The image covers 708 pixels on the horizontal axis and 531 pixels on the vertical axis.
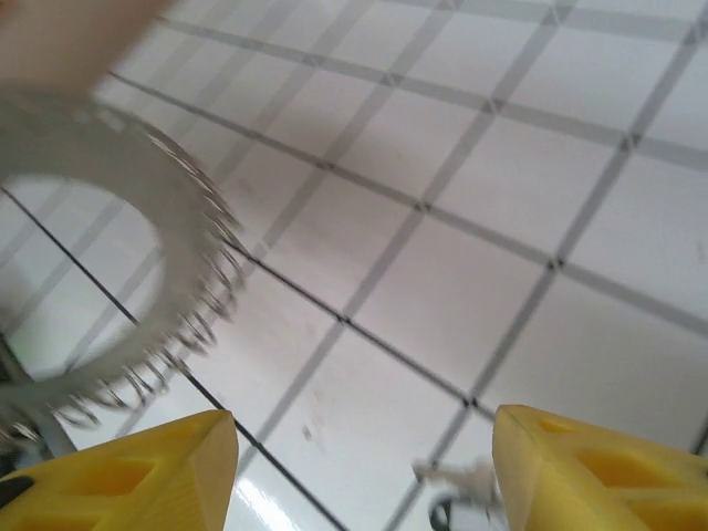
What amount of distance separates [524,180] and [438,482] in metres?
0.20

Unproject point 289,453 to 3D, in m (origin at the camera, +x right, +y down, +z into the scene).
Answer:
(-0.041, 0.116, 0.277)

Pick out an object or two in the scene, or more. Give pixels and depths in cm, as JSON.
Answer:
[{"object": "blurred key", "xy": [465, 491], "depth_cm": 23.3}]

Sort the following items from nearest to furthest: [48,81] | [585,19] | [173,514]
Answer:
[173,514] → [585,19] → [48,81]

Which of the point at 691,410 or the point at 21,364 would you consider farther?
the point at 21,364

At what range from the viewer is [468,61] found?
0.36 metres

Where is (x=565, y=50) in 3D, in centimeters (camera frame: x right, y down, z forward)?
(16.4, -17.0, 33.5)

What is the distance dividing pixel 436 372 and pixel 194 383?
180 millimetres

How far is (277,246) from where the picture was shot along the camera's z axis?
0.35 meters

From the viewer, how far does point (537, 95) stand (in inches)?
12.84

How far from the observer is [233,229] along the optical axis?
37.7 cm

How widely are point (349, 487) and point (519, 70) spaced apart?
0.33 m

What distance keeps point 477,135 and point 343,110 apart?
12.8 centimetres

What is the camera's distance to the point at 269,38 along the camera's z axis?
484 mm

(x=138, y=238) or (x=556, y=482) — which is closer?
(x=556, y=482)

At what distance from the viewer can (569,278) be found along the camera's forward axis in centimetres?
26.2

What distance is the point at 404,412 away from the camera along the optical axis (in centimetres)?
26.3

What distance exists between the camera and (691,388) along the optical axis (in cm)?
21.8
